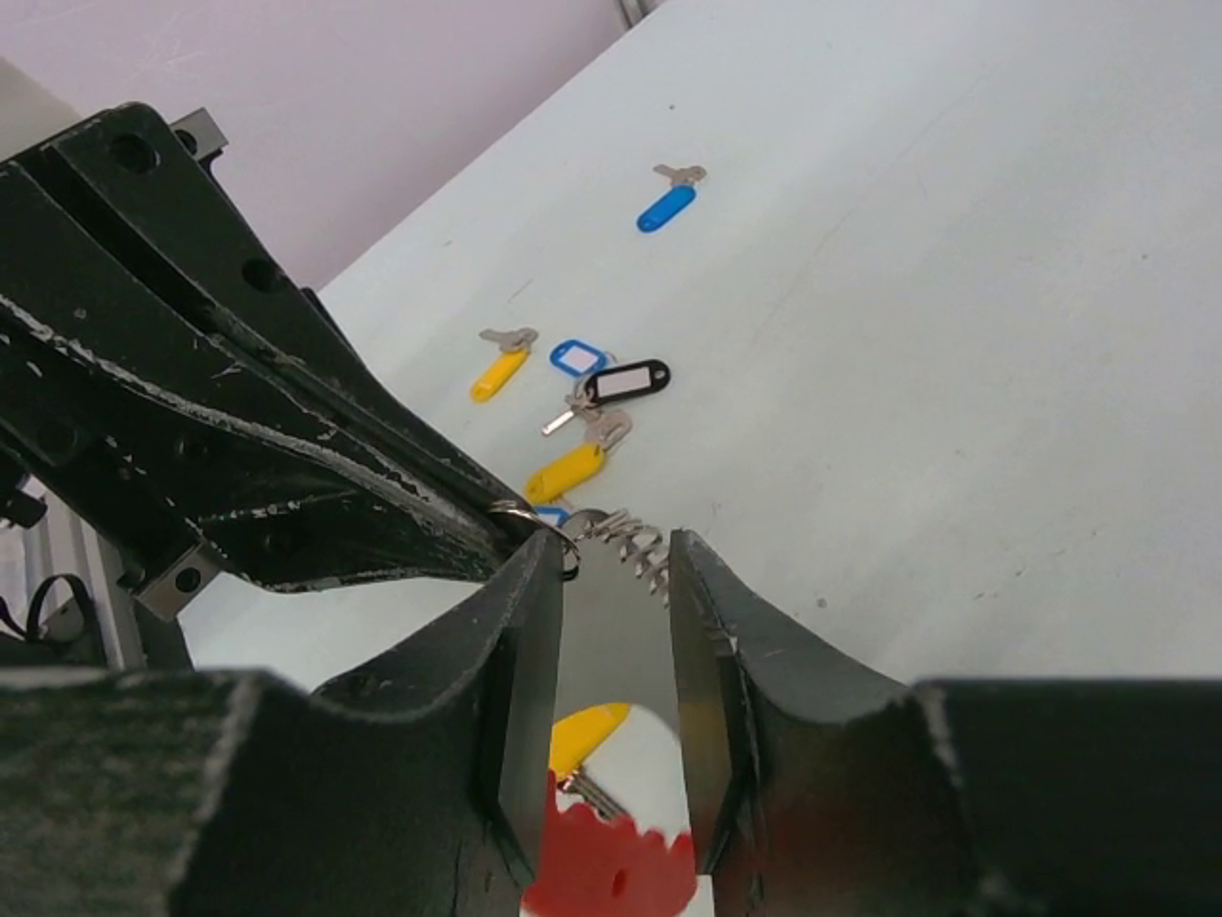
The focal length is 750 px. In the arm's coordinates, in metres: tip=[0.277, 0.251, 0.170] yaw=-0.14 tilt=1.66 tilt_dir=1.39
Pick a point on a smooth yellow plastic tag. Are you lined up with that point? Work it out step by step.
Smooth yellow plastic tag: at (489, 383)
Going straight down, the gripper lands at: (808, 810)
Error right in the picture ~ -0.149 m
Error up in the picture ~ 0.277 m
Picture right, in the arm's axes = (cos(yaw), sin(yaw)) = (cos(-0.14), sin(-0.14)) = (0.990, -0.140)
Picture up, in the arm's axes = (-sin(yaw), cos(yaw)) = (0.140, 0.990)
Move = error right * picture right + error up * picture up = -0.149 * (0.990, -0.140) + 0.277 * (0.140, 0.990) = (-0.109, 0.295) m
Target = tip + move = (0.277, 0.251) + (-0.109, 0.295) = (0.168, 0.546) m
Length of the move = sqrt((-0.109)**2 + 0.295**2) = 0.314 m
Lined up (within 0.02 m)? 0.314 >= 0.02, so no
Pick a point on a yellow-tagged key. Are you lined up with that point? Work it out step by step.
Yellow-tagged key: at (583, 463)
Going straight down, the gripper lands at: (808, 810)
Error right in the picture ~ -0.081 m
Error up in the picture ~ 0.182 m
Picture right, in the arm's axes = (cos(yaw), sin(yaw)) = (cos(-0.14), sin(-0.14)) = (0.990, -0.140)
Picture up, in the arm's axes = (-sin(yaw), cos(yaw)) = (0.140, 0.990)
Move = error right * picture right + error up * picture up = -0.081 * (0.990, -0.140) + 0.182 * (0.140, 0.990) = (-0.055, 0.192) m
Target = tip + move = (0.277, 0.251) + (-0.055, 0.192) = (0.222, 0.443) m
Length of the move = sqrt((-0.055)**2 + 0.192**2) = 0.200 m
Lined up (within 0.02 m)? 0.200 >= 0.02, so no
